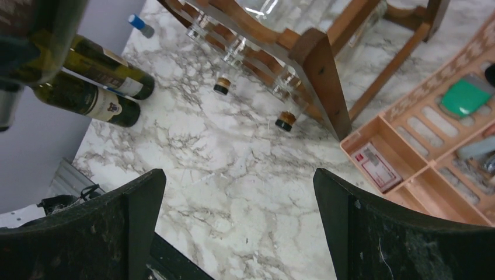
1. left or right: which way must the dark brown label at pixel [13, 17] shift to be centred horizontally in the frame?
Right.
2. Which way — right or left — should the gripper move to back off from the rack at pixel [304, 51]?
Left.
